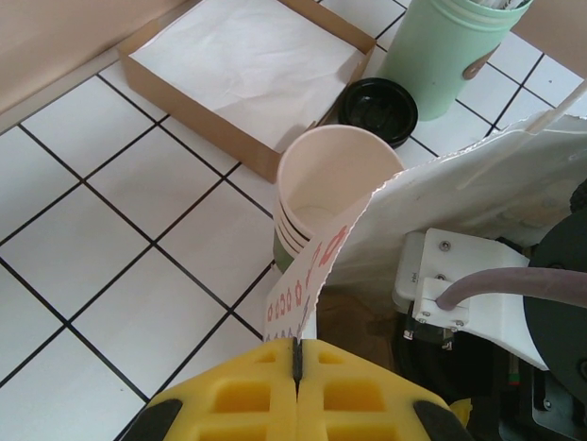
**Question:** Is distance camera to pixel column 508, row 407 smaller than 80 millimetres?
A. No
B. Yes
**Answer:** A. No

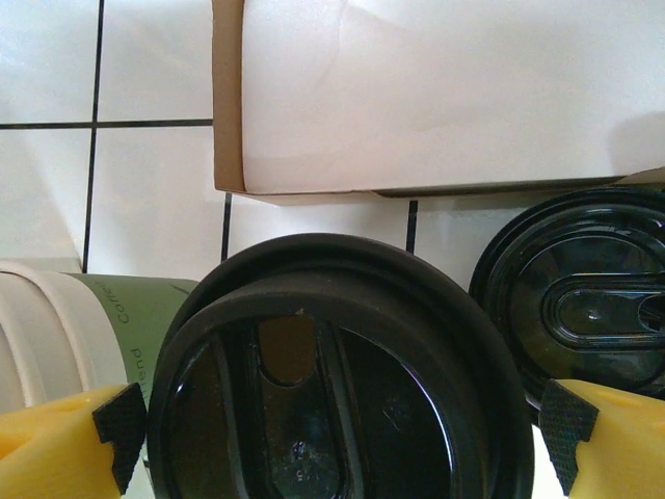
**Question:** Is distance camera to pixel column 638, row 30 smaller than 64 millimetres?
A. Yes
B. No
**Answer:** B. No

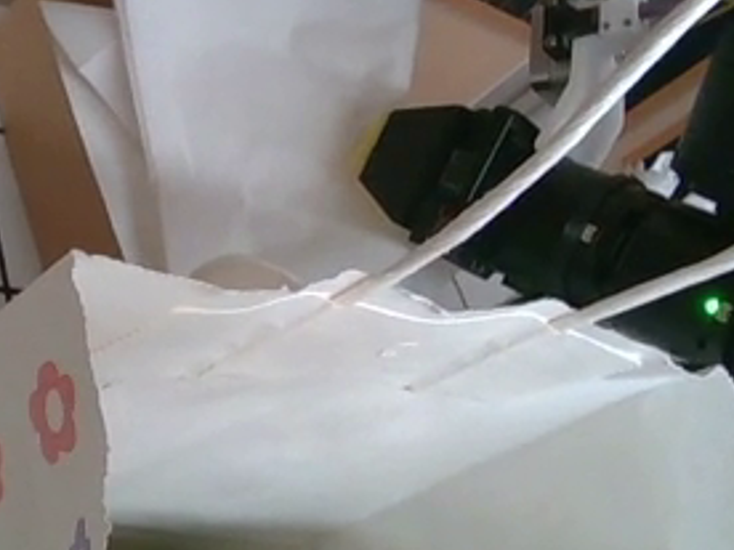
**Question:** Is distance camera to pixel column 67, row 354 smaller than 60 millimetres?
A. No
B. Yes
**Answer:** A. No

